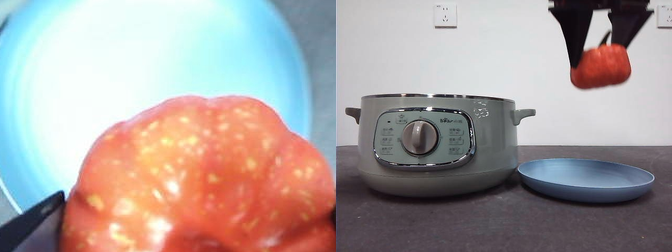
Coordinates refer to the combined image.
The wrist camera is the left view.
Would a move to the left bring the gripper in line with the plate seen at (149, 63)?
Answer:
yep
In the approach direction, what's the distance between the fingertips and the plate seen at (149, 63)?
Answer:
0.186 m
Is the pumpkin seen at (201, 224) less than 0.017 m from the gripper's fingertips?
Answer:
nope
